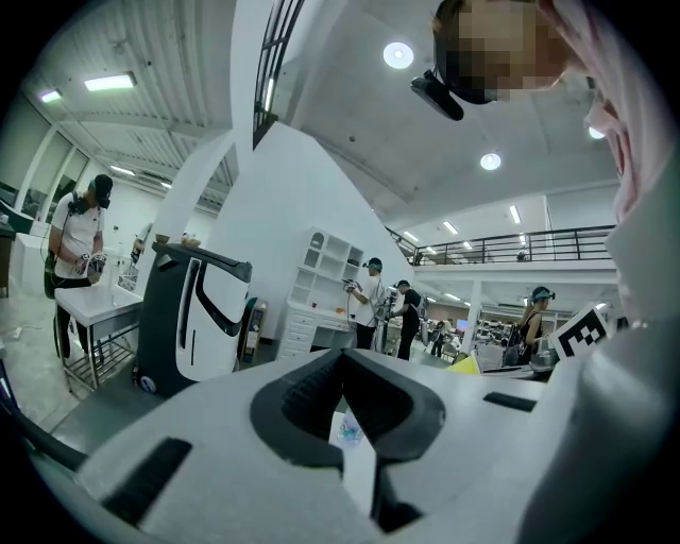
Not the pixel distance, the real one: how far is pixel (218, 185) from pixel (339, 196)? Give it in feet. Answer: 9.1
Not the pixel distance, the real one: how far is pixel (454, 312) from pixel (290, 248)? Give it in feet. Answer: 21.5
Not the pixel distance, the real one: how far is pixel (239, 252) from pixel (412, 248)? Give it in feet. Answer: 22.0
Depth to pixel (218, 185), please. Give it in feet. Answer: 9.3
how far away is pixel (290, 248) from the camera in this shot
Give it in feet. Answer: 7.5
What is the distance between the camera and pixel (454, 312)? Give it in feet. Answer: 18.0
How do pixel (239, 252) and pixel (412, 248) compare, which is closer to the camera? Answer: pixel (239, 252)
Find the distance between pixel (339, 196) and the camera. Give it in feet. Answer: 8.8
